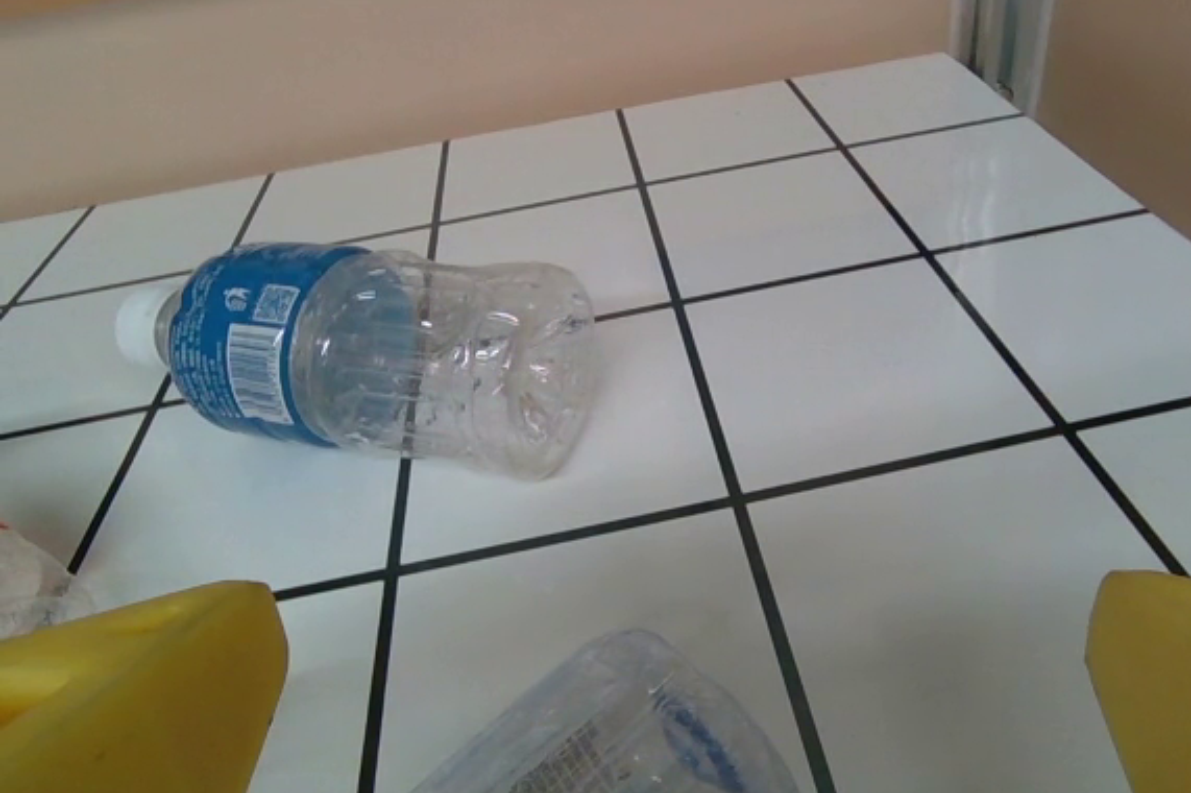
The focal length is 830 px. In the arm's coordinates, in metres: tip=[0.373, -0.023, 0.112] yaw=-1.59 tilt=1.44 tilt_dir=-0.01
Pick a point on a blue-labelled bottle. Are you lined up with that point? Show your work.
Blue-labelled bottle: at (414, 355)
Spot straight below the gripper: below the picture
Offset right in the picture ≈ -0.087 m
Offset up in the picture ≈ 0.141 m
Picture right, in the arm's axes = (cos(yaw), sin(yaw)) = (cos(-1.59), sin(-1.59)) = (-0.019, -1.000)
Picture up, in the arm's axes = (-sin(yaw), cos(yaw)) = (1.000, -0.019)
Move = offset right × picture right + offset up × picture up = -0.087 × (-0.019, -1.000) + 0.141 × (1.000, -0.019) = (0.143, 0.084) m
Target = tip + move = (0.373, -0.023) + (0.143, 0.084) = (0.516, 0.061) m
Length of the move = √(0.143² + 0.084²) = 0.166 m
Lined up (within 0.02 m)? 0.166 ≥ 0.02, so no
